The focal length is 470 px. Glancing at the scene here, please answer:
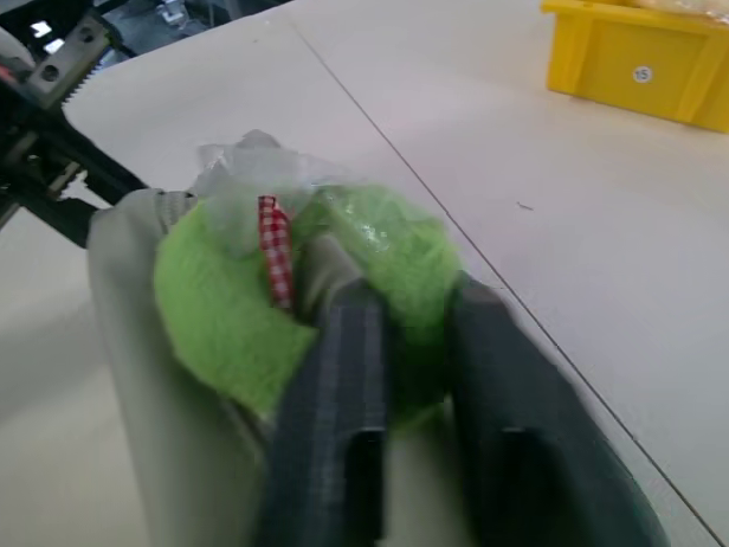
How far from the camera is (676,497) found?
21.2cm

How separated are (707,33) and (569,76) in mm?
97

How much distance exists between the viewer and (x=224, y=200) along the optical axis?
11.0cm

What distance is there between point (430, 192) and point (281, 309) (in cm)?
27.2

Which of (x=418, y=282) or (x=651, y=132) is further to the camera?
(x=651, y=132)

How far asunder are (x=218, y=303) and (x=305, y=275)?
0.068 ft

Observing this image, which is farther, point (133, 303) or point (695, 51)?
point (695, 51)

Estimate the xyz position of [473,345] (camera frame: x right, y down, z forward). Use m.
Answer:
(0.016, 0.010, 0.068)

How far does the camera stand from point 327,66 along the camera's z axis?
0.497 metres

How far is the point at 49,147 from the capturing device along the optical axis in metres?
0.173

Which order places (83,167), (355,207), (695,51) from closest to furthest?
(355,207)
(83,167)
(695,51)

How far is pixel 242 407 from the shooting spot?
0.111 meters

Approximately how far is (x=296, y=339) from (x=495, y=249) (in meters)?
0.243

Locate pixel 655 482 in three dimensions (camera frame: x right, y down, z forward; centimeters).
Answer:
(13.6, 9.8, 21.7)

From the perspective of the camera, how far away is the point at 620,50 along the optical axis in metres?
0.345

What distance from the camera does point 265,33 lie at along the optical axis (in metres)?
0.576

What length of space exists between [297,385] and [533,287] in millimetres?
252

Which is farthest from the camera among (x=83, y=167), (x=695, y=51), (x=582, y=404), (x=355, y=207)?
(x=695, y=51)

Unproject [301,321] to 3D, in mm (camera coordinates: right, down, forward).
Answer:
(-14, 10, 102)

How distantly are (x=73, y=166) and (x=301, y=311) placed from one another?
136 millimetres

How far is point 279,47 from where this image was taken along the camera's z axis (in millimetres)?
546

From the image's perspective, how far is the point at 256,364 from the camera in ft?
0.303

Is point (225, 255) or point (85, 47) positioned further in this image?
point (85, 47)
